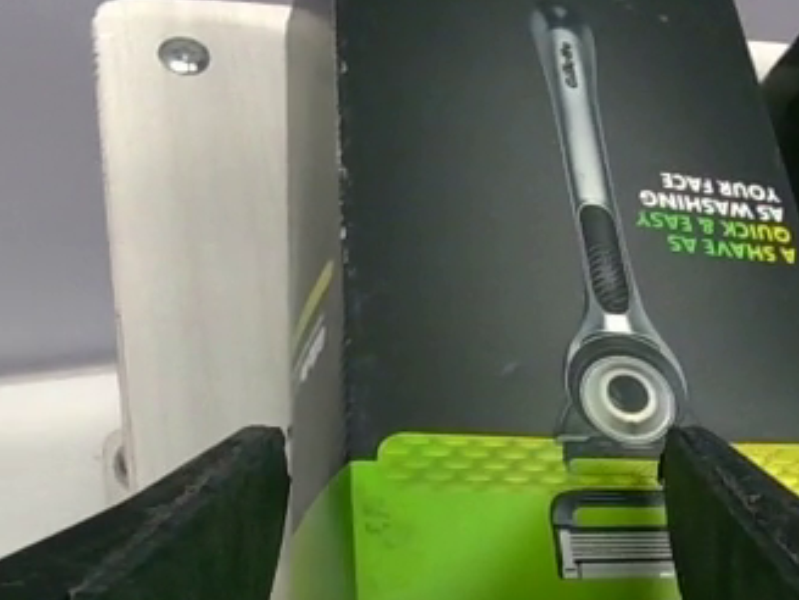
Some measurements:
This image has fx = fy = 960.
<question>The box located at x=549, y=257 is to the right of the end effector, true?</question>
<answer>yes</answer>
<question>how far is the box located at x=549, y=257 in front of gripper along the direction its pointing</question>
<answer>Around 3.9 cm forward.</answer>
